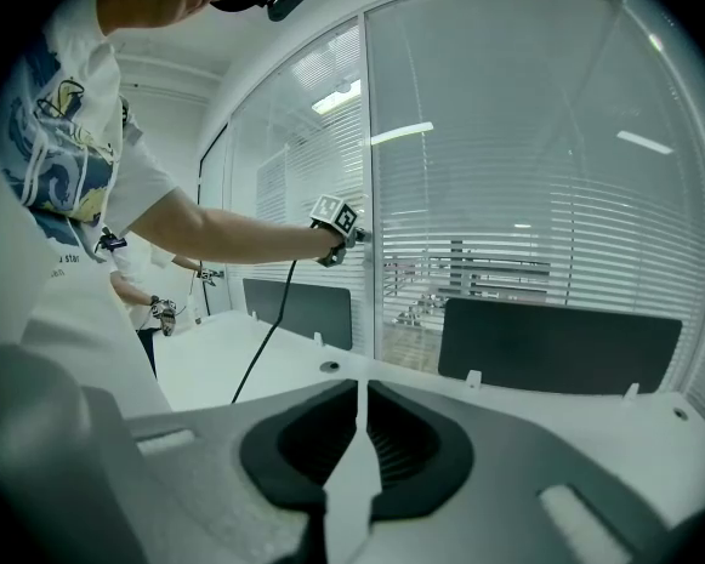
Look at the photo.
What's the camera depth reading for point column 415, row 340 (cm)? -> Approx. 55.2 cm.
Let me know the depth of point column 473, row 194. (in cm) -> Approx. 42.0 cm.
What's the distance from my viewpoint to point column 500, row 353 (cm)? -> Approx. 38.5 cm.
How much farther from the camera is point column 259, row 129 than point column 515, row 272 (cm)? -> Approx. 52.4 cm.
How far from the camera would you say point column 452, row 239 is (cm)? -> Approx. 47.1 cm.
